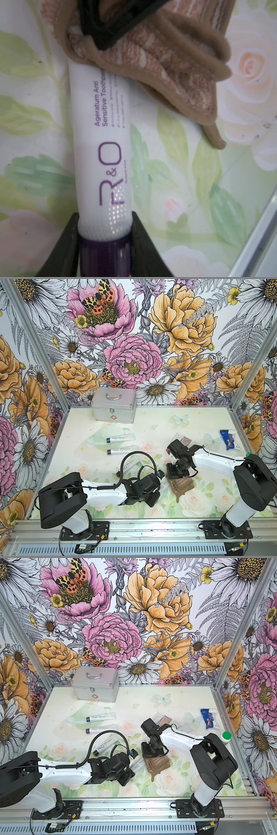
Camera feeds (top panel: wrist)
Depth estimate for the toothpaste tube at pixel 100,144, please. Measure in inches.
3.4
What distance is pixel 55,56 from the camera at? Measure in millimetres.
94
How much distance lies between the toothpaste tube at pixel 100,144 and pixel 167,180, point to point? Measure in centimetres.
5.8
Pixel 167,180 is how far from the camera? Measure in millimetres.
119
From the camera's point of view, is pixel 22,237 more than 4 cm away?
yes
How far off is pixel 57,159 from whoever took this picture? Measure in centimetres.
9.0
